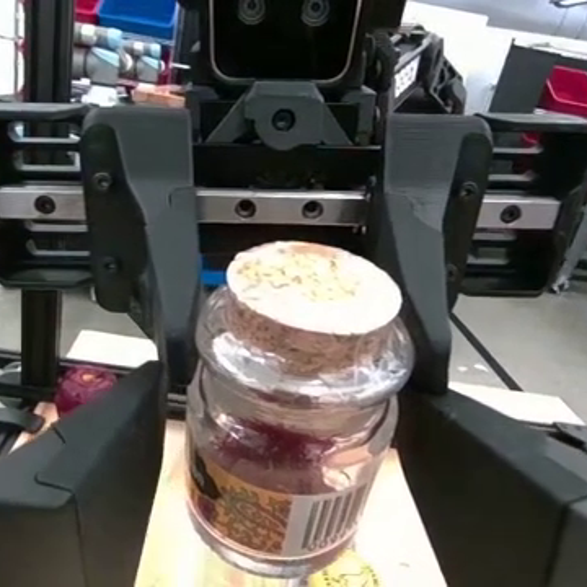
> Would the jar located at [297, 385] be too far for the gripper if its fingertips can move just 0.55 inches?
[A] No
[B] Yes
[B]
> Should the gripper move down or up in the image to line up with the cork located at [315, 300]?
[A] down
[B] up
[B]
